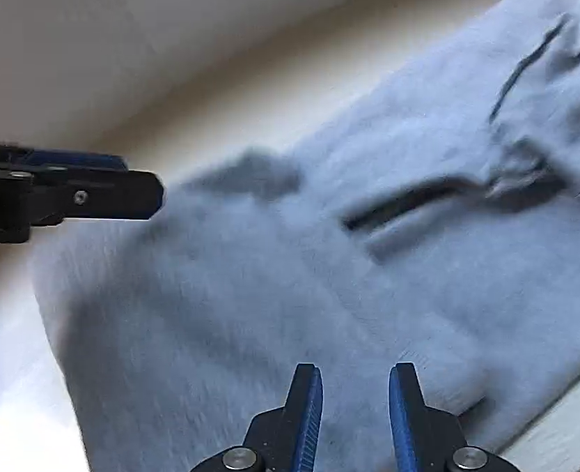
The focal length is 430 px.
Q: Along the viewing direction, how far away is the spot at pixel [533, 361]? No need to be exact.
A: about 0.14 meters
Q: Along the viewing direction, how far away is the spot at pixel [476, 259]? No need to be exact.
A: about 0.17 meters
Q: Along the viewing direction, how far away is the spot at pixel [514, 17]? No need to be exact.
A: about 0.22 meters
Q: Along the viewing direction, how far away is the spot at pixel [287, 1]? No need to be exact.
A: about 0.35 meters
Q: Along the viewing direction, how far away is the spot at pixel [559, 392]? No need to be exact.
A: about 0.13 meters
